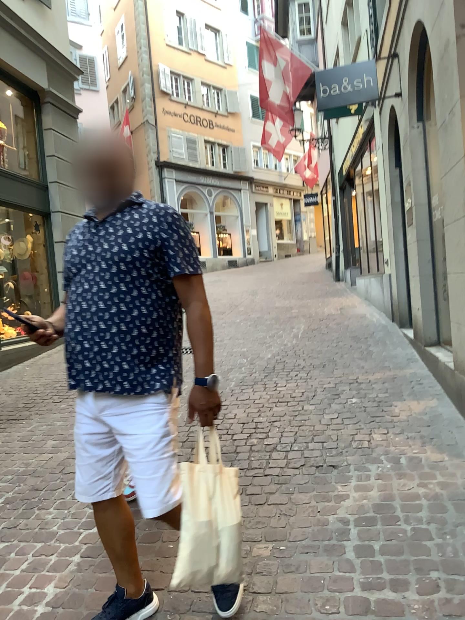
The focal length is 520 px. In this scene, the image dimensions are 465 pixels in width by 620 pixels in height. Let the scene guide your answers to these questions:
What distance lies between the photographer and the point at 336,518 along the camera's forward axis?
2.30 metres

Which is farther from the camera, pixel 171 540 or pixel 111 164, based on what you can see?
pixel 171 540

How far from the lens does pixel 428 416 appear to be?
342cm

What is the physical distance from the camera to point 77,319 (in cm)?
167

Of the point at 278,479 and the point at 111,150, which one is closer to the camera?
the point at 111,150

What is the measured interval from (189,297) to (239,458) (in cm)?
170

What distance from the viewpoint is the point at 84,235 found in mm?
1775

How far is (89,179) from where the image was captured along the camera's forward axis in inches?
69.7

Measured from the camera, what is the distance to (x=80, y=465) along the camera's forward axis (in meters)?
1.76

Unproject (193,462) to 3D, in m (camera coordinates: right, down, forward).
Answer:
(-0.11, 0.48, 1.56)

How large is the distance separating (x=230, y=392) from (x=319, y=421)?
112cm

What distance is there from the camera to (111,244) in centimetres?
168

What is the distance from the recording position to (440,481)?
8.31 feet

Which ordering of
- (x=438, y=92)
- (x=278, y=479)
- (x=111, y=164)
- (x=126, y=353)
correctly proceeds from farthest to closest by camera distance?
1. (x=438, y=92)
2. (x=278, y=479)
3. (x=111, y=164)
4. (x=126, y=353)

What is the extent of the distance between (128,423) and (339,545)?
1064mm

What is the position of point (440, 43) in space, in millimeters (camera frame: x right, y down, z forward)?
(1246, -1545, 3070)

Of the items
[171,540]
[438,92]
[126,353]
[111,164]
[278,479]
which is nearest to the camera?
[126,353]

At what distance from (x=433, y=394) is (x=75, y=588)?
9.25ft

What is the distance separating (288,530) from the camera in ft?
7.37

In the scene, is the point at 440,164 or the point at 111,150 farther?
the point at 440,164

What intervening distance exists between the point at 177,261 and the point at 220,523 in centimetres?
81

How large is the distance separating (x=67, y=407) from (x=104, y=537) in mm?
2783

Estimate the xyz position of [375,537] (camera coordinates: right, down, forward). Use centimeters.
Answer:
(59, 97, 213)
